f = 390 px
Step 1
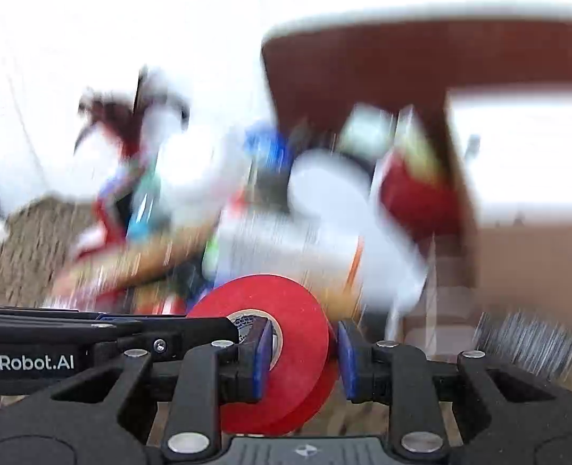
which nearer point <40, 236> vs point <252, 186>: point <252, 186>
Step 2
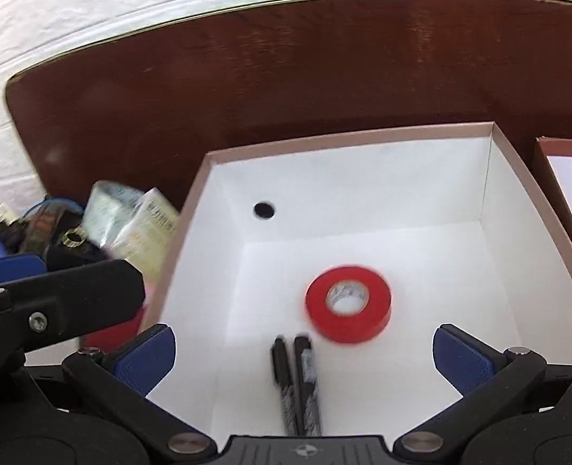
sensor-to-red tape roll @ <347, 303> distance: 34.4 centimetres
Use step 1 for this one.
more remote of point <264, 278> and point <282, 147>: point <282, 147>
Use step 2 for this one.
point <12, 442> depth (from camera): 4.8 centimetres
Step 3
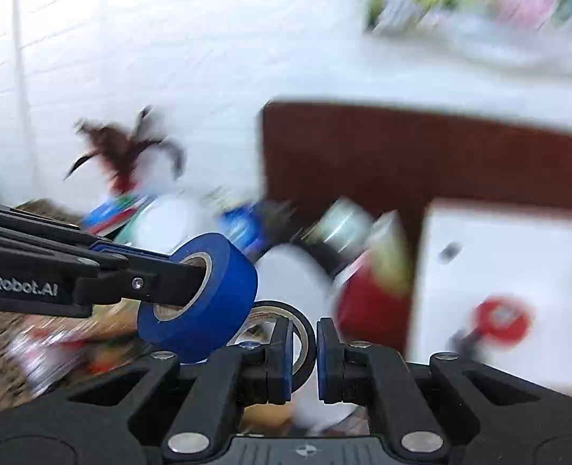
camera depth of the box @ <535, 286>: 51.2 centimetres
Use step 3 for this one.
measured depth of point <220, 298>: 14.4 centimetres
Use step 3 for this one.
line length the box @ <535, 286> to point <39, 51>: 108.8 centimetres
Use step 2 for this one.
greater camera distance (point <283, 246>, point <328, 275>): point <283, 246>
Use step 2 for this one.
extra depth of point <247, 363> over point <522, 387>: 26.7 centimetres
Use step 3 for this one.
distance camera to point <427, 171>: 52.7 centimetres
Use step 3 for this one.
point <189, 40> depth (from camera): 59.5 centimetres
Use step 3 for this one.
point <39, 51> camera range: 72.1 centimetres
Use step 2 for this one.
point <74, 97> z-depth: 36.4 centimetres
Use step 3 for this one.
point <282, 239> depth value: 52.7 centimetres
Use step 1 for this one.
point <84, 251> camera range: 53.2 centimetres
